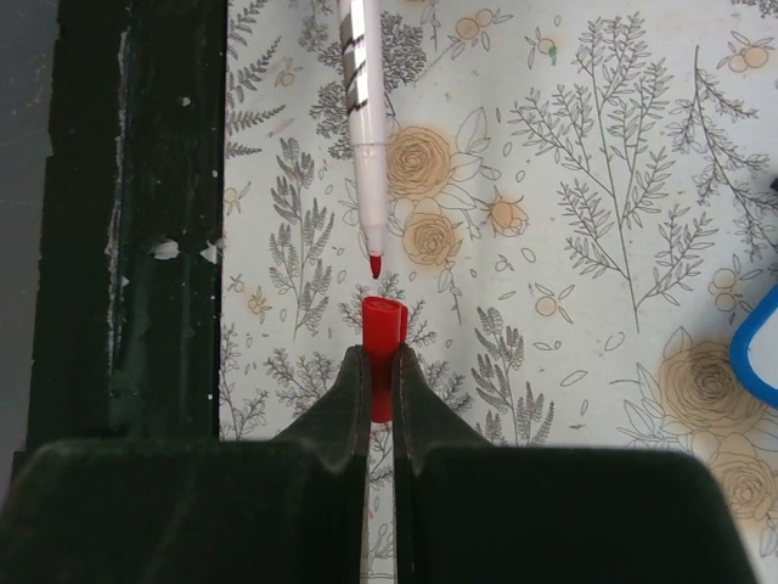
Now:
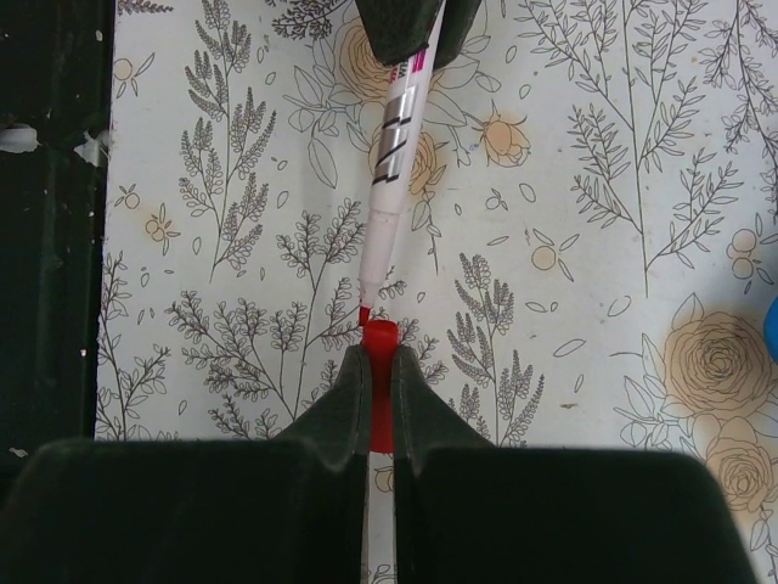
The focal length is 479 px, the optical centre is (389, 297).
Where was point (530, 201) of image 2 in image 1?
[531, 261]
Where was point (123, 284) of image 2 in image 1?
[235, 346]
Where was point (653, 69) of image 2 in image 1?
[627, 146]
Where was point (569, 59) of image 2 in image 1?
[555, 146]
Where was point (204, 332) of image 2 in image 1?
[291, 378]
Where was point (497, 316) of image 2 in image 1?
[511, 356]
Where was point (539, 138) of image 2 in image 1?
[534, 211]
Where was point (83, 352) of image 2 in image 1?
[209, 396]
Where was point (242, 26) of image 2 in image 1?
[308, 155]
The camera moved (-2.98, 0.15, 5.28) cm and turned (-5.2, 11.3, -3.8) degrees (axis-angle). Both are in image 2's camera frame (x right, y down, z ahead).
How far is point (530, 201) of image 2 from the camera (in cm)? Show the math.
Match in image 1: (531, 261)
Lens distortion: small
Corrected for the turn = (531, 261) rotated by (5.2, -11.3, 3.8) degrees = (437, 225)
Shift in x = 437 − 530 = -93 px
Pixels from centre = 437 − 389 = 48 px
Depth = (focal length × move right − pixels from centre × move ahead) ÷ shift = (479 × (-2.98) − 48 × 5.28) ÷ (-93) = (-1427.42 − 253.44) ÷ (-93) = -1680.86 ÷ (-93) = 18.1 cm
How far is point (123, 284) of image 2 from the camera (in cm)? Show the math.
Match in image 1: (235, 346)
Lens distortion: small
Corrected for the turn = (235, 346) rotated by (5.2, -11.3, 3.8) degrees = (121, 290)
Shift in y = 290 − 284 = 6 px, too small to triangulate
Depth ≈ 18.0 cm
